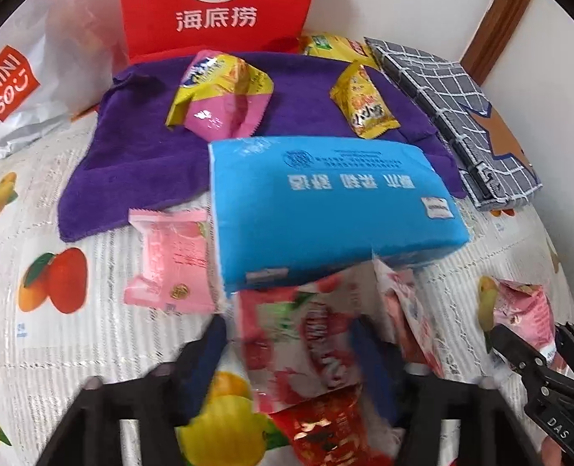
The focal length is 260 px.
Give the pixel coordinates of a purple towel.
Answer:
(140, 160)

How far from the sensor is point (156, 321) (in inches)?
5.29

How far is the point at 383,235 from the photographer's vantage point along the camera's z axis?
0.400ft

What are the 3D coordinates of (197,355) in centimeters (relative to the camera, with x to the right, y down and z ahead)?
(-3.1, 4.2, 7.8)

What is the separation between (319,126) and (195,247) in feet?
0.58

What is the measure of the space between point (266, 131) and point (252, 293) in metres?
0.18

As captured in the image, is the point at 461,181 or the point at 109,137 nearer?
the point at 109,137

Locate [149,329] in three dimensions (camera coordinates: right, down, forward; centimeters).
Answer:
(-8.4, 5.7, 13.1)

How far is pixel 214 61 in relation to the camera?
0.597 feet

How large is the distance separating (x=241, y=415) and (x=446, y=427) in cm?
14.6

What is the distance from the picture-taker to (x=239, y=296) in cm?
9.7

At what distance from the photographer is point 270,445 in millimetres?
106

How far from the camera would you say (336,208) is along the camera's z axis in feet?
0.40

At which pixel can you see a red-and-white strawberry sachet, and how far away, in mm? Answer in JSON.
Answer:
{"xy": [315, 352], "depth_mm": 95}

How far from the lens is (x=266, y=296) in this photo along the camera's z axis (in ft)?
0.32

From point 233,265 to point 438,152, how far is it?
232 mm

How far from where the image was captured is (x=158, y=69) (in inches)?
9.52

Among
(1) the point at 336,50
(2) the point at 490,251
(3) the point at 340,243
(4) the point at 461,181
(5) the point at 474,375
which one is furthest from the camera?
(1) the point at 336,50

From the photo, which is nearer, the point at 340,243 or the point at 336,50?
the point at 340,243
